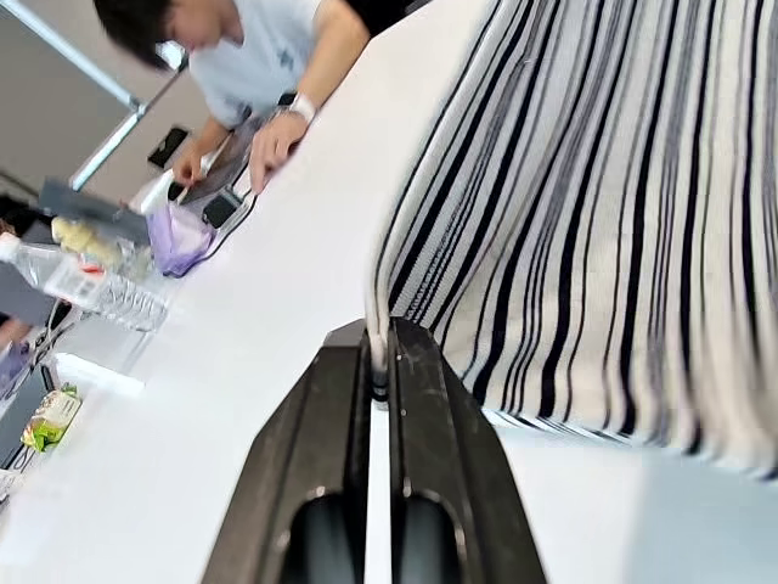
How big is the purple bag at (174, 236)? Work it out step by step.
Physical span ~ 10.7 cm
Edge pixels: (154, 257), (196, 215)
Apparent span = sqrt((196 - 154)**2 + (257 - 215)**2) = 59 px
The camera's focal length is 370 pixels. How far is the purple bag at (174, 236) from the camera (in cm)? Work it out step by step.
Depth = focal length * physical span / apparent span = 370 * 10.7 / 59 = 67.1 cm
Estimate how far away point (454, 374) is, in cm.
7.0
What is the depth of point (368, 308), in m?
0.090
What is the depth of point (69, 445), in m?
0.548
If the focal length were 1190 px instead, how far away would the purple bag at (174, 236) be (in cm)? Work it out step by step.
Depth = focal length * physical span / apparent span = 1190 * 10.7 / 59 = 215.8 cm
